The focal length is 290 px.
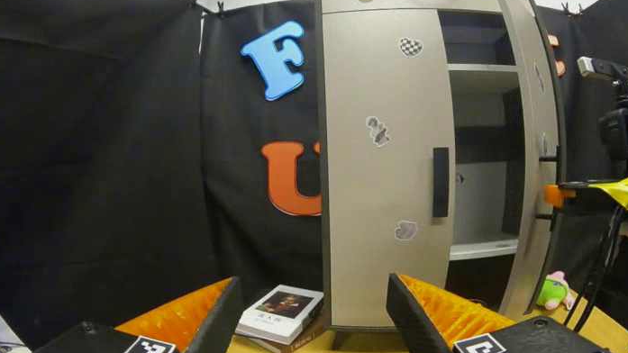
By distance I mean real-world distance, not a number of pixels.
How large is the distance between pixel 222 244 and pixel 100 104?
37.2 cm

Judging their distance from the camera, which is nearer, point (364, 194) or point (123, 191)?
point (364, 194)

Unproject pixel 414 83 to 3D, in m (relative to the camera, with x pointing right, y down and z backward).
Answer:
(0.096, -0.099, -0.247)

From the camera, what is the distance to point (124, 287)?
36.3 centimetres

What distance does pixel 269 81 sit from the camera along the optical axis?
50.5 cm

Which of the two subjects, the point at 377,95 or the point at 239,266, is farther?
the point at 239,266

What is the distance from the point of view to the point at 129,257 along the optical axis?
0.379m

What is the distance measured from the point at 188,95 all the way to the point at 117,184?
22.9 centimetres

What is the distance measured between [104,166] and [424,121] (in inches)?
16.88

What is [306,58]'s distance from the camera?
19.37 inches

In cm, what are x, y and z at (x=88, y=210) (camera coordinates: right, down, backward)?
(-32.7, 6.3, -32.4)

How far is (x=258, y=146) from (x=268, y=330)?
13.88 inches

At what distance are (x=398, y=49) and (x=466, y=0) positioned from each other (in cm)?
11.4

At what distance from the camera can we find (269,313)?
342 millimetres

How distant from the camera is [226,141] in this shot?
1.706 feet

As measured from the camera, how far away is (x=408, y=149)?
0.255 metres

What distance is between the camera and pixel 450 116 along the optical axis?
0.244m

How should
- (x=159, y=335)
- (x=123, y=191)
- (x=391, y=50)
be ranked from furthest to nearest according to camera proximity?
(x=123, y=191) > (x=391, y=50) > (x=159, y=335)

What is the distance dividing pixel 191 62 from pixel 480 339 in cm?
57.9

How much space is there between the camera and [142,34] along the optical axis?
36.9 cm

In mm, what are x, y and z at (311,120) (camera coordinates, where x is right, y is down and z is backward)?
(-5, -113, -503)

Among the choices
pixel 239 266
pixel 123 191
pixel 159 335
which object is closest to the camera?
pixel 159 335
